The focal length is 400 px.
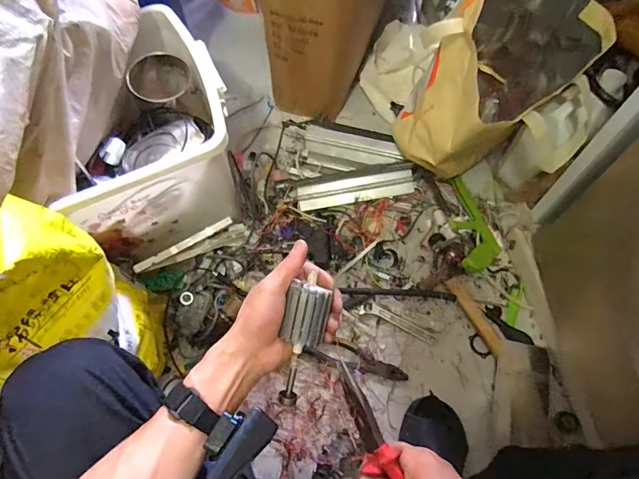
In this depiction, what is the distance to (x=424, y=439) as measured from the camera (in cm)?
67.1

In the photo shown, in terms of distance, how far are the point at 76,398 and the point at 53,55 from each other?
16.05 inches

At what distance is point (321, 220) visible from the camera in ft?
2.975

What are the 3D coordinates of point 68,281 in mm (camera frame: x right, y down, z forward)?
(-311, 52, 502)

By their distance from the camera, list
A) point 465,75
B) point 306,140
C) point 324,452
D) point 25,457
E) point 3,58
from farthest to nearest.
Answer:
point 306,140 → point 324,452 → point 465,75 → point 3,58 → point 25,457

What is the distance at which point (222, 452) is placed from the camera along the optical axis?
13.51 inches

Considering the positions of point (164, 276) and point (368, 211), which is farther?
point (368, 211)

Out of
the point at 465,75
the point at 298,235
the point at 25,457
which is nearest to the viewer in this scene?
the point at 25,457

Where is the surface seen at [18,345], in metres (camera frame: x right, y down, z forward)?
(-0.356, 0.125, 0.478)

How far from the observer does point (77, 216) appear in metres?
0.631

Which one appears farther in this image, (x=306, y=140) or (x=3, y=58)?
(x=306, y=140)

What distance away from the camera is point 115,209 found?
0.666 m

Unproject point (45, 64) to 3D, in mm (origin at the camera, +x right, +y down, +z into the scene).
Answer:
(-324, -207, 479)

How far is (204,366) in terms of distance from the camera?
387 millimetres

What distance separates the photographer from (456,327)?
0.808 meters

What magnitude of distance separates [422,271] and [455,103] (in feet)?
1.157

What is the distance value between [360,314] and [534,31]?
61.0cm

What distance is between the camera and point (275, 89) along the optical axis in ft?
3.468

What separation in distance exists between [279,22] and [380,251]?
0.533 m

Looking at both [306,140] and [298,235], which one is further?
[306,140]

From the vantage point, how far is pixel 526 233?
32.96 inches

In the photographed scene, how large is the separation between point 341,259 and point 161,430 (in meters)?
0.571

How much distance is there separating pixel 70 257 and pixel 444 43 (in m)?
0.654
